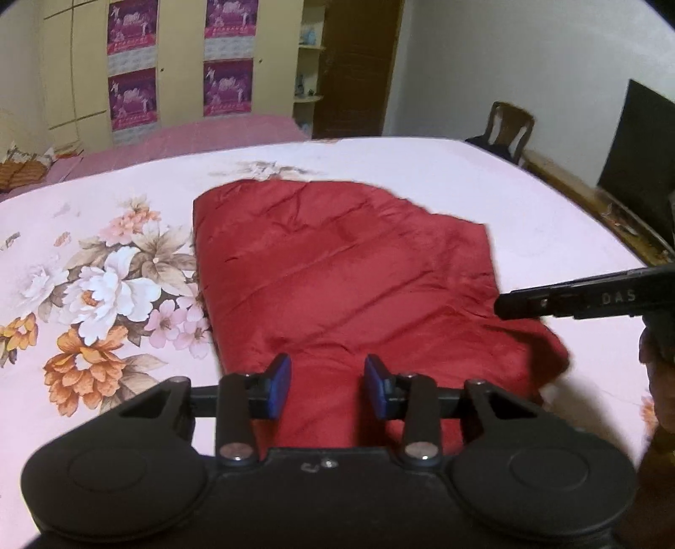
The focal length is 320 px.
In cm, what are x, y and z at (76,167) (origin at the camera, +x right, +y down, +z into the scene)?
(-139.7, -65.2, 120.4)

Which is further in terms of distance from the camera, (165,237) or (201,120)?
(201,120)

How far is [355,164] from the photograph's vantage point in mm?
565

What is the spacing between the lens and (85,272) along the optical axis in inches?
10.91

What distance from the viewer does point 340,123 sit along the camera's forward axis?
2.788 m

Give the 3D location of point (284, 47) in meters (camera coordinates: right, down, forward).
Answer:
(-0.341, -1.724, 1.787)

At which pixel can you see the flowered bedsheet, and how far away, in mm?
(96, 295), 253 mm

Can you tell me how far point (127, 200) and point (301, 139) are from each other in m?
1.181

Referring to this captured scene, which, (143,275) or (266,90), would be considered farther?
(266,90)

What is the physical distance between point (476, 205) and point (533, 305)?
0.359 m

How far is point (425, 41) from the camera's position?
213.4 centimetres

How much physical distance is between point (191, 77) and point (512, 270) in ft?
7.473

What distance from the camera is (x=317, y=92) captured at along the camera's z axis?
2.480 meters

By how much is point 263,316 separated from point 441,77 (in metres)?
2.869

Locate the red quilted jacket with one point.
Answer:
(338, 271)

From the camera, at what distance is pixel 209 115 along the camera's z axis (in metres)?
1.917

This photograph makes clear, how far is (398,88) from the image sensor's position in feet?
8.833

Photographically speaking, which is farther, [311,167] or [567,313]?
[311,167]

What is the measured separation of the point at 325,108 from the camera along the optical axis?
2.621 m
